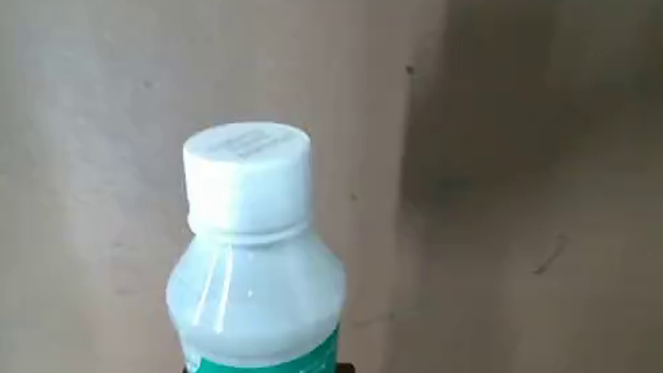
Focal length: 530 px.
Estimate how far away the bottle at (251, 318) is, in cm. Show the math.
Real size ≈ 3.7 cm
Opposite edges: (172, 318), (338, 318)
Size in the image = 338 - 172 = 166 px
Depth = focal length · real size / size in the image = 530 · 3.7 / 166 = 11.8 cm
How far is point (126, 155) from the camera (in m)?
0.226
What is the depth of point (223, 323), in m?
0.112
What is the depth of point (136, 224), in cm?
24.1
